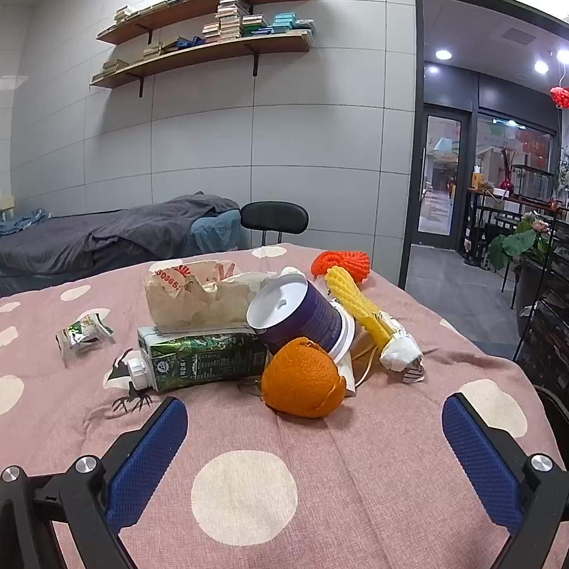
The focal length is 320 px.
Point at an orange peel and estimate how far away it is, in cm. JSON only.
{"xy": [303, 385], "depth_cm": 21.4}
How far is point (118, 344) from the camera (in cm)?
31.8
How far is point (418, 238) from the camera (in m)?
4.432
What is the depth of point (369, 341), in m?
0.304
